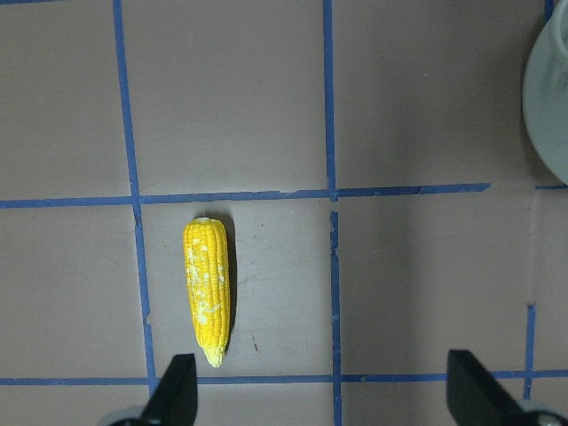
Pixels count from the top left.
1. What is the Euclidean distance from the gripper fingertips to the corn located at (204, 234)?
Around 0.31 m.
